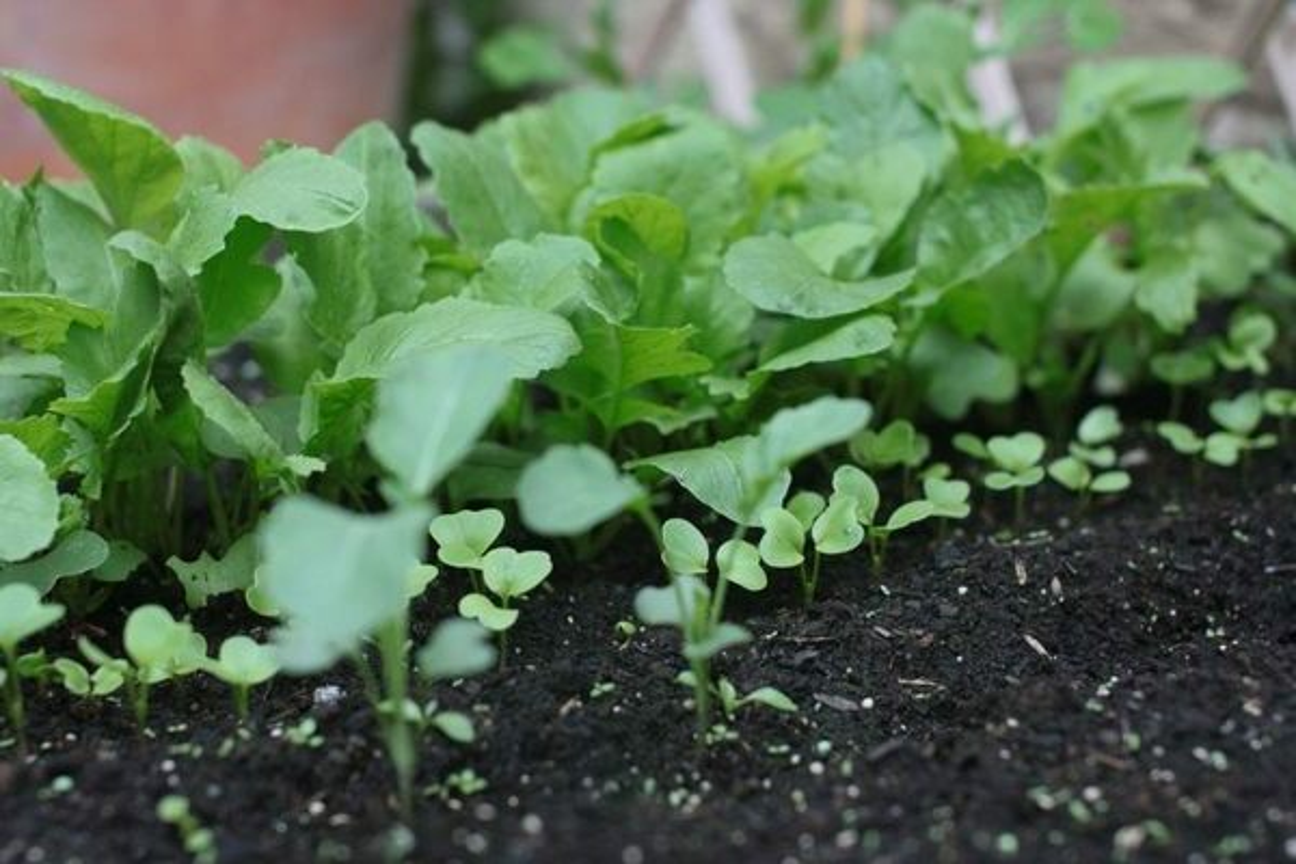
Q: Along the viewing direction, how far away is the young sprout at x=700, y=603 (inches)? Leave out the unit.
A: 23.3
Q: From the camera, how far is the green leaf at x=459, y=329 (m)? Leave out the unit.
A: 0.664
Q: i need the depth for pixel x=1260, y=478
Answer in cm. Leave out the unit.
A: 79.3
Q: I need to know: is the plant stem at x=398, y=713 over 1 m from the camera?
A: Nope
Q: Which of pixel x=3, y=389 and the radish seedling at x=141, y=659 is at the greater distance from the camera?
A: pixel x=3, y=389
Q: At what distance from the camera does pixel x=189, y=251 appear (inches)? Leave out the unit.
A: 26.2
